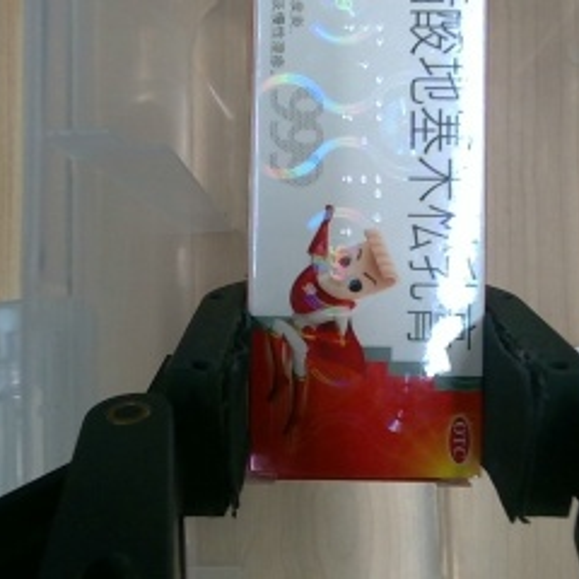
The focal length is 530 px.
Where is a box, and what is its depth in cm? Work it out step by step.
Pixel: (370, 68)
Endpoints: (252, 238), (481, 240)
Apparent size = sqrt((481 - 252)**2 + (240 - 238)**2) = 229 px
True size ~ 3.9 cm
Depth = focal length * true size / apparent size = 530 * 3.9 / 229 = 9.0 cm
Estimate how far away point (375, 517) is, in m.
0.189
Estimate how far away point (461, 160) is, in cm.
8.8
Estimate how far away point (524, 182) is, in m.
0.194
